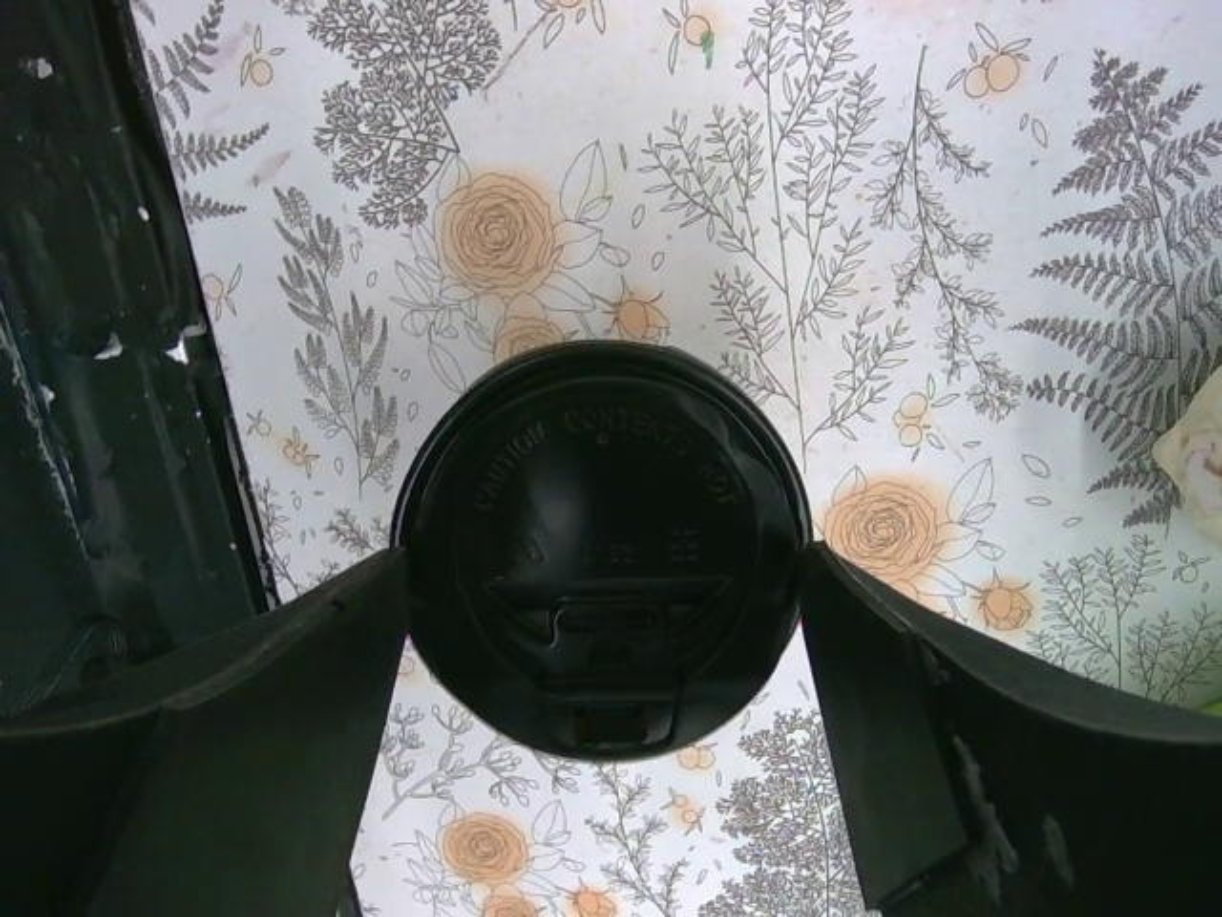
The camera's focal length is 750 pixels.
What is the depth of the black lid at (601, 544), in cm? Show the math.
Actual span ≈ 9.0 cm
Edges: (601, 342), (601, 761)
Apparent span = 761 - 342 = 419 px
Distance = focal length · actual span / apparent span = 750 · 9.0 / 419 = 16.1 cm
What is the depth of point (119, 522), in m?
0.295
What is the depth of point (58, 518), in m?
0.294
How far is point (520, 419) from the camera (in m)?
0.147
